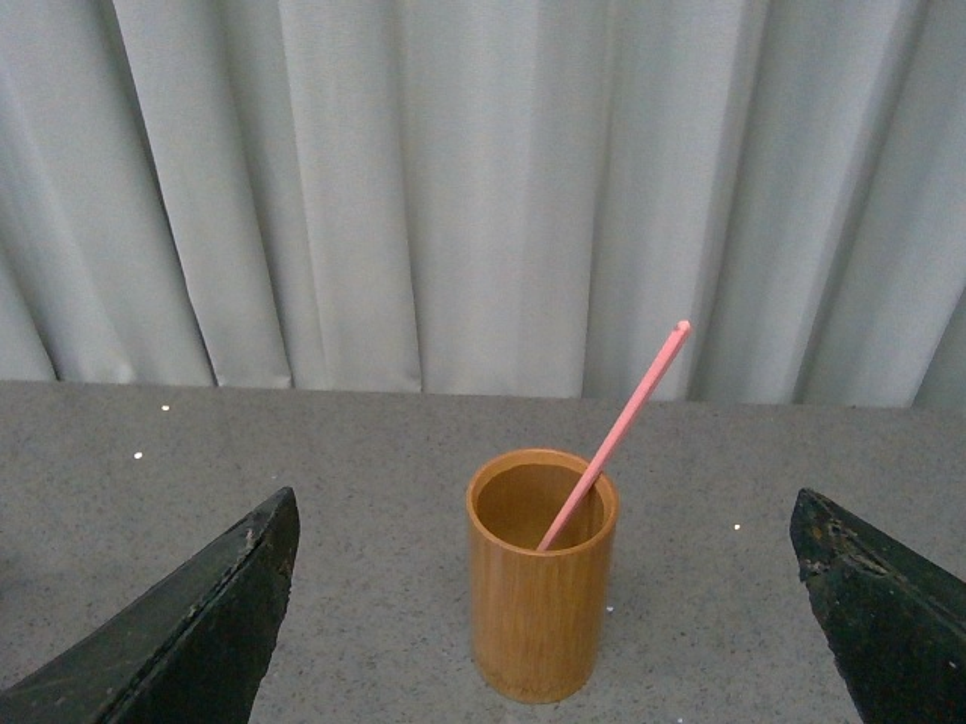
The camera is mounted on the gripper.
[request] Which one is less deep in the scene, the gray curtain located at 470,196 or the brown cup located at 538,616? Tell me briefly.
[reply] It's the brown cup.
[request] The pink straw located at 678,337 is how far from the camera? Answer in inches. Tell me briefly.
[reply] Looks like 12.0 inches.
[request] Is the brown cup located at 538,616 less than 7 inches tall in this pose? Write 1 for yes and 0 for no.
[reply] 1
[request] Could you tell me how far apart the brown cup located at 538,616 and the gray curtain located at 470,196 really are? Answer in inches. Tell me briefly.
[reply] 14.3 inches or so.
